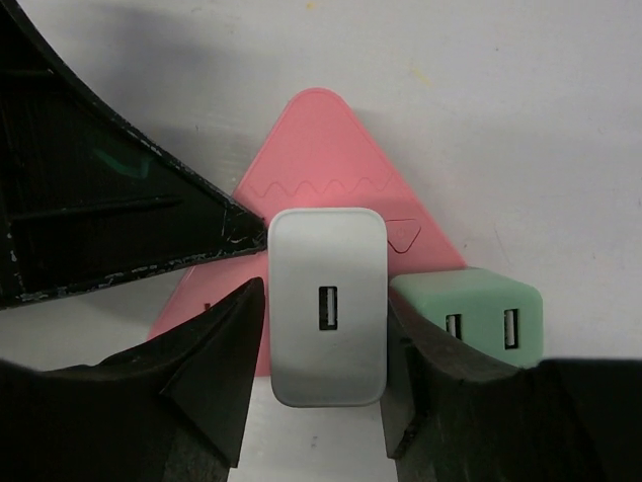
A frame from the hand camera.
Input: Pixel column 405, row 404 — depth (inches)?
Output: 3.0
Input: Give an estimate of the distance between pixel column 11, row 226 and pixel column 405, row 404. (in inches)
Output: 4.2
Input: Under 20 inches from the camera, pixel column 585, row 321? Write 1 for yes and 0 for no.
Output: 1
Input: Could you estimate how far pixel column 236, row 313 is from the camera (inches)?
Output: 4.4
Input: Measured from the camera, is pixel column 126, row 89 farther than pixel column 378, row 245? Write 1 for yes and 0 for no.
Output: 1
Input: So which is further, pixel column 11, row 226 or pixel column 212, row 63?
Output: pixel column 212, row 63
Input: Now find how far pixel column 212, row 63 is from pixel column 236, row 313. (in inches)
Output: 6.0
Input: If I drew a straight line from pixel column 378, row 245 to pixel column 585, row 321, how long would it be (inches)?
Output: 5.7
